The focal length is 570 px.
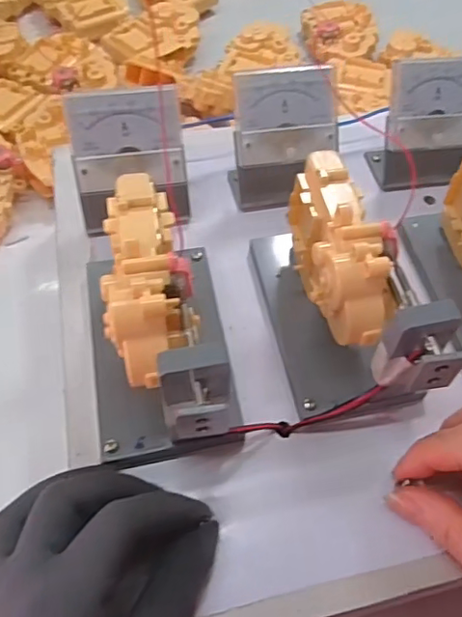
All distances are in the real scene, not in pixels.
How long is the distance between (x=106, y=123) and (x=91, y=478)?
0.192m

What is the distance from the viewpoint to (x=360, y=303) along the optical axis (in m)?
0.255

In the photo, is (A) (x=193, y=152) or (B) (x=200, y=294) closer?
(B) (x=200, y=294)

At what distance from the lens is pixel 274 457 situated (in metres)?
0.280

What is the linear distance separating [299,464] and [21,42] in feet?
1.519

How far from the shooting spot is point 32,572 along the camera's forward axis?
0.222 metres

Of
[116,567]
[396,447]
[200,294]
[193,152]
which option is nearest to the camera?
[116,567]

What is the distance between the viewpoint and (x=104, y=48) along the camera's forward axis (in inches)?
21.57

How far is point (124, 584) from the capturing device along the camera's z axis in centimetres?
22.2

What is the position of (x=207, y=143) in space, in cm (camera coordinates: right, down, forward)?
(-1.7, -12.6, 42.9)

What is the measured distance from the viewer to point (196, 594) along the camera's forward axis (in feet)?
0.781

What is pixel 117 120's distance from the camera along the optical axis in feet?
1.057

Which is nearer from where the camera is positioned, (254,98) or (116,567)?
(116,567)

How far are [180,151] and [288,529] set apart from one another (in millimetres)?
213

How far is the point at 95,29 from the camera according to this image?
556 millimetres

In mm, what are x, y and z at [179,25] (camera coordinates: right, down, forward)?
(-50, -279, 556)

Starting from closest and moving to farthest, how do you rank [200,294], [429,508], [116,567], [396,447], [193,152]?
[116,567] < [429,508] < [396,447] < [200,294] < [193,152]

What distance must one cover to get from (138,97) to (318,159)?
112 millimetres

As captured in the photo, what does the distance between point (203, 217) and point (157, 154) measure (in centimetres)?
5.2

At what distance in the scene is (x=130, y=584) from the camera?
0.223 meters

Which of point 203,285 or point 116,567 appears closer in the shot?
point 116,567

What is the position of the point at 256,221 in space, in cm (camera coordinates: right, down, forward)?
(1.7, -5.6, 36.4)
